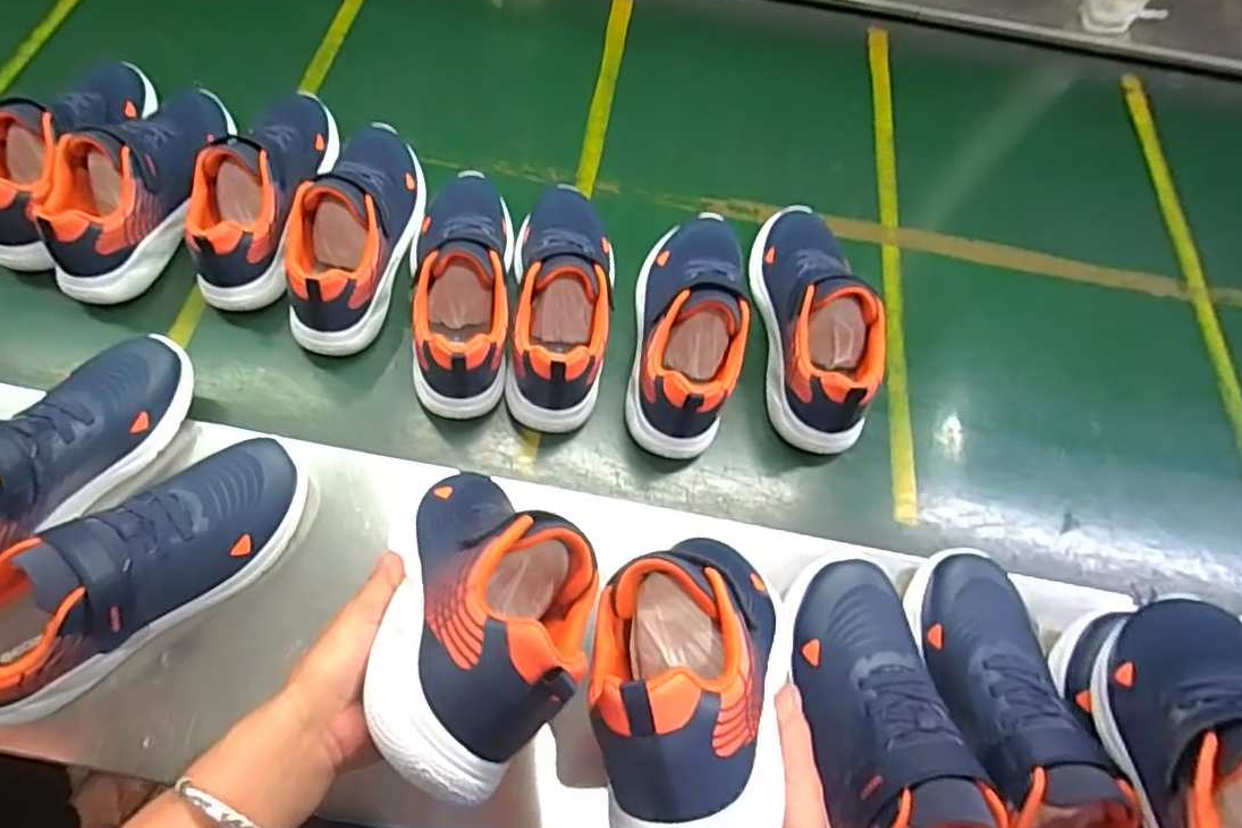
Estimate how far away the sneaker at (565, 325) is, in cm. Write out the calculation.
Edge pixels: (570, 186), (553, 434)
Actual size across the line of sight ≈ 23.3 cm
Size in the image = √((570 − 553)² + (434 − 186)²) = 249 px
Focal length ≈ 680 px
Distance = focal length × actual size ÷ size in the image = 680 × 23.3 ÷ 249 = 63.6 cm
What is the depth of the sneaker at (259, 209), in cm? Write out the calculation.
Edge pixels: (296, 91), (211, 306)
Actual size across the line of sight ≈ 23.4 cm
Size in the image = √((296 − 211)² + (306 − 91)²) = 231 px
Distance = focal length × actual size ÷ size in the image = 680 × 23.4 ÷ 231 = 68.9 cm
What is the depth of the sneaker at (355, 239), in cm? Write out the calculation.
Edge pixels: (393, 127), (308, 352)
Actual size across the line of sight ≈ 23.4 cm
Size in the image = √((393 − 308)² + (352 − 127)²) = 241 px
Distance = focal length × actual size ÷ size in the image = 680 × 23.4 ÷ 241 = 66.0 cm
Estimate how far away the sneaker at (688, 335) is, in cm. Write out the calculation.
Edge pixels: (702, 212), (678, 460)
Actual size across the line of sight ≈ 22.9 cm
Size in the image = √((702 − 678)² + (460 − 212)²) = 249 px
Distance = focal length × actual size ÷ size in the image = 680 × 22.9 ÷ 249 = 62.5 cm
